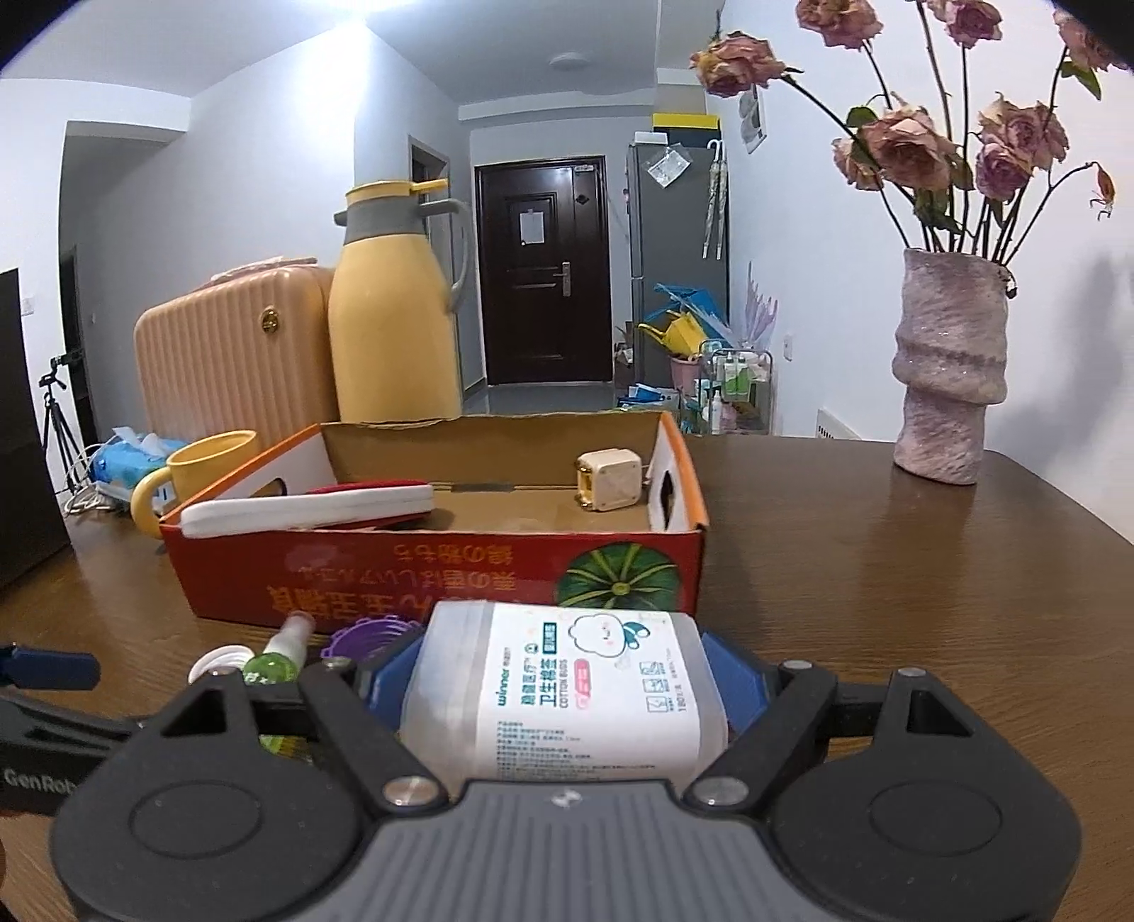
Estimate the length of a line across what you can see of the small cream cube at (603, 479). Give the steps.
Physical size ≈ 5.1 cm
Edge pixels: (577, 479), (642, 479)
Apparent size = 642 - 577 = 65 px
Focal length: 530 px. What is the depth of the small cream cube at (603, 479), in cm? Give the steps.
Depth = focal length * physical size / apparent size = 530 * 5.1 / 65 = 41.6 cm
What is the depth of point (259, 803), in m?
0.047
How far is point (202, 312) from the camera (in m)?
0.473
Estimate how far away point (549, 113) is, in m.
3.628
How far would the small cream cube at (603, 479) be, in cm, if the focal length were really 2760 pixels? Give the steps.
Depth = focal length * physical size / apparent size = 2760 * 5.1 / 65 = 216.6 cm
